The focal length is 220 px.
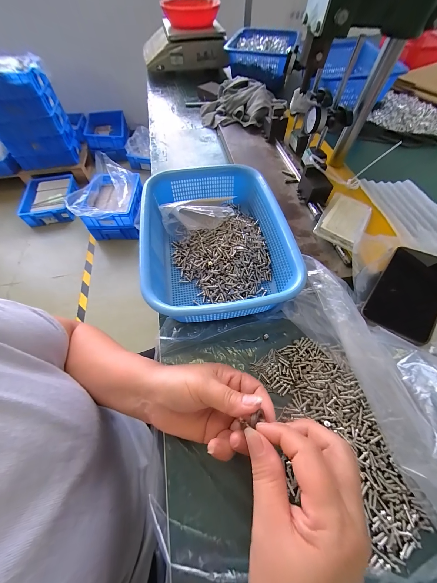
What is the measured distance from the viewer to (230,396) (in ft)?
0.665

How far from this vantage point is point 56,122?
1865mm

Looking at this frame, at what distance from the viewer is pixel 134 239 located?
1.522 m

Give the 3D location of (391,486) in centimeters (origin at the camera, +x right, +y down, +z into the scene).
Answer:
(17.1, 19.3, 21.4)

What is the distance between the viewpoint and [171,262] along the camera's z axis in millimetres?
373

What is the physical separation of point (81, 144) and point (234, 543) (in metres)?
2.907

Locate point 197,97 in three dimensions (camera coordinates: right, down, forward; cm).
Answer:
(-7.2, -66.5, 74.3)

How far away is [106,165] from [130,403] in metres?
1.786

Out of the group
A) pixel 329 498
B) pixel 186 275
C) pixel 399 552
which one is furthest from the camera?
pixel 186 275

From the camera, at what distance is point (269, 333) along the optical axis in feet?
0.992

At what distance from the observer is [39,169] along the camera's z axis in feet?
6.228

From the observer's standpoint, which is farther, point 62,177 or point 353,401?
point 62,177

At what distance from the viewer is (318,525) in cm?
12.7

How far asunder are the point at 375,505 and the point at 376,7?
568mm

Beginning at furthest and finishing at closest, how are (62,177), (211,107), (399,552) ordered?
(62,177) → (211,107) → (399,552)

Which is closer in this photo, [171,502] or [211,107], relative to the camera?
[171,502]

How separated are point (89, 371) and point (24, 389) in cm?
9.0

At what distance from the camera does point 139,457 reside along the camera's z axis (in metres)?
0.335

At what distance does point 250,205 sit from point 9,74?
2529 mm

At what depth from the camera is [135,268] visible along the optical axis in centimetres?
137.9

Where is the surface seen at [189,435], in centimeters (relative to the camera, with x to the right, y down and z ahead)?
(-3.0, 14.7, 22.2)

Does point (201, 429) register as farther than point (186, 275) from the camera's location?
No

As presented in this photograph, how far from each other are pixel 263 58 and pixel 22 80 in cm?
211.9
